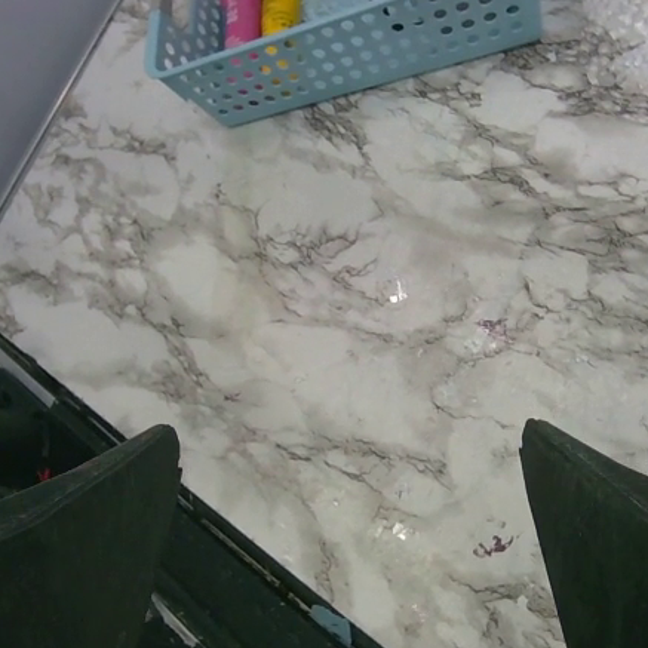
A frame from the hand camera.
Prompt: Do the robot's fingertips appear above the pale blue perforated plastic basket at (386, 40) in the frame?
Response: No.

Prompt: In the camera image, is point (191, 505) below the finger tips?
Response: Yes.

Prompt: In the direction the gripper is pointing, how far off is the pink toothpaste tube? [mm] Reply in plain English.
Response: Approx. 429 mm.

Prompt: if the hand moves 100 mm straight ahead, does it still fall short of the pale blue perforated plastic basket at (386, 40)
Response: yes

